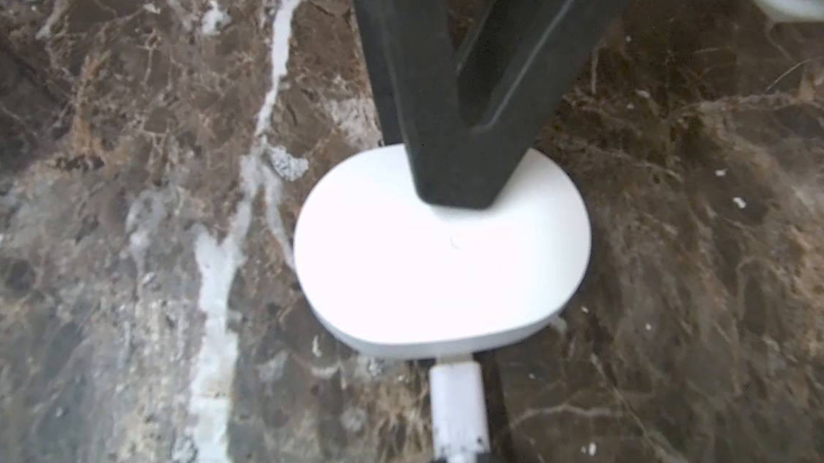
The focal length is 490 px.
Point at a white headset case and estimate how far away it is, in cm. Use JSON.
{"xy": [443, 260], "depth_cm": 9.3}
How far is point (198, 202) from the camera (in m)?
0.122
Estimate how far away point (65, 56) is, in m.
0.137
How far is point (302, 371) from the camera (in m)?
0.107
